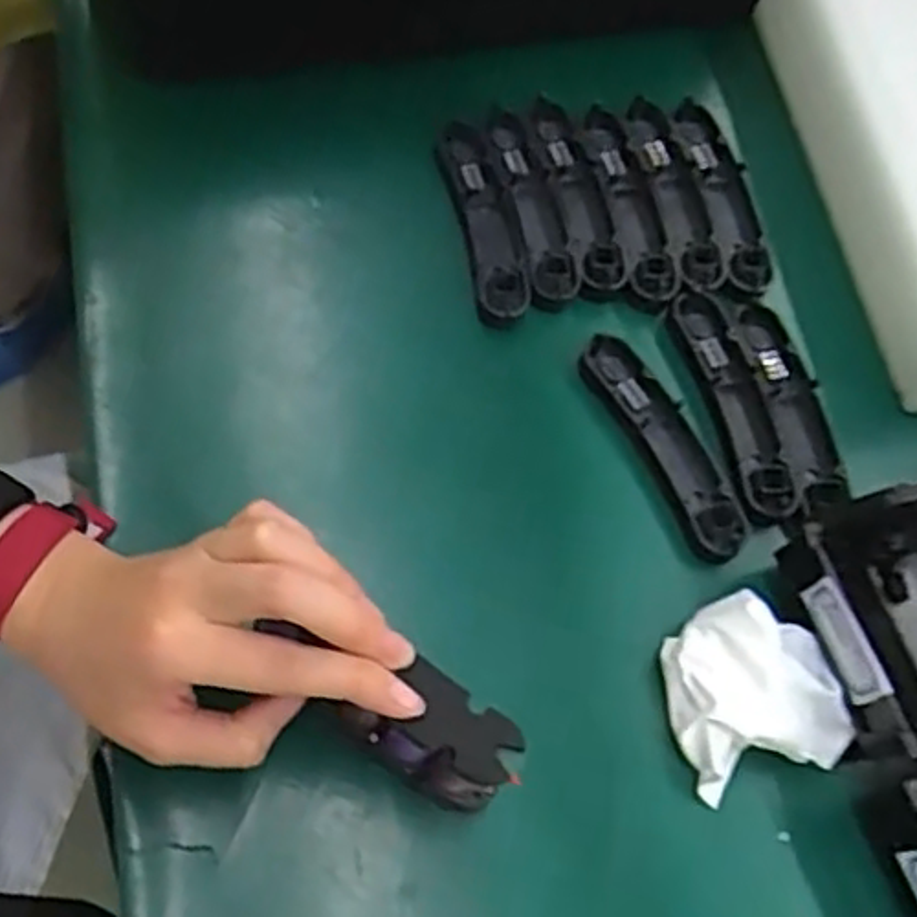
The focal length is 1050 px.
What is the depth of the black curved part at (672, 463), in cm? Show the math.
Edges: (595, 335), (735, 557)
Actual size: about 12.8 cm
Size in pixels = sqrt((735 - 595)^2 + (557 - 335)^2) = 262 px
Depth = focal length * actual size / size in pixels = 1050 * 12.8 / 262 = 51.3 cm
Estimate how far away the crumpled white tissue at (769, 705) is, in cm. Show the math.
Edges: (746, 587), (819, 768)
Actual size: about 8.5 cm
Size in pixels = sqrt((819 - 746)^2 + (768 - 587)^2) = 195 px
Depth = focal length * actual size / size in pixels = 1050 * 8.5 / 195 = 45.8 cm
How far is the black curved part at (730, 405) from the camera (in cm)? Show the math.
Edges: (686, 293), (783, 522)
Actual size: about 12.2 cm
Size in pixels = sqrt((783 - 686)^2 + (522 - 293)^2) = 249 px
Depth = focal length * actual size / size in pixels = 1050 * 12.2 / 249 = 51.4 cm
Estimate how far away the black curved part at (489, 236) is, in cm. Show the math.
Edges: (457, 121), (511, 324)
Actual size: about 11.3 cm
Size in pixels = sqrt((511 - 457)^2 + (324 - 121)^2) = 210 px
Depth = focal length * actual size / size in pixels = 1050 * 11.3 / 210 = 56.5 cm
